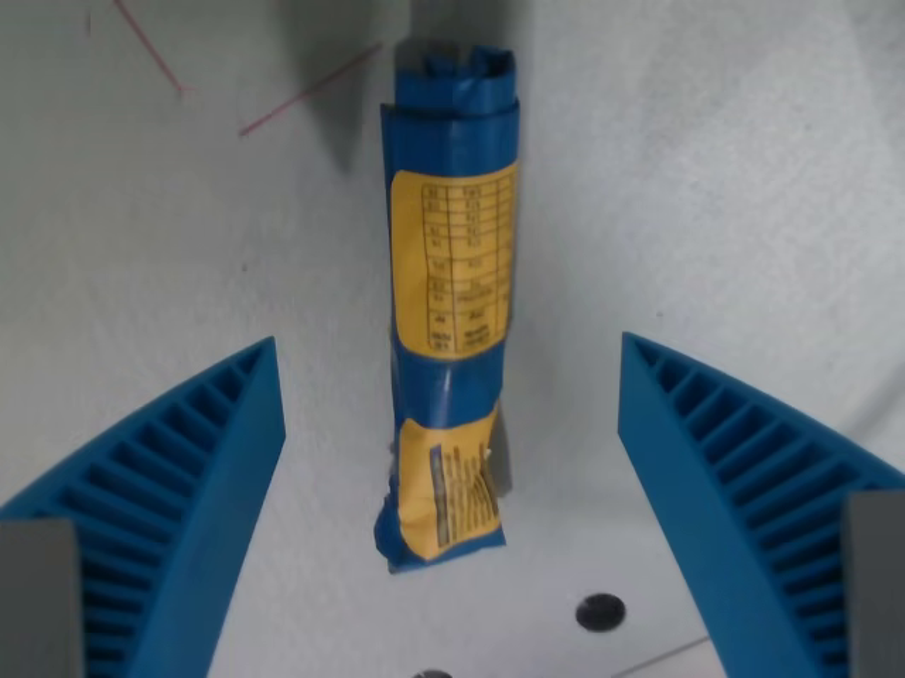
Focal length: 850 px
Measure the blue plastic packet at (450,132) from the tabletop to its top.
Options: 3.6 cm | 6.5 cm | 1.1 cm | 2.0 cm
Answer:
3.6 cm
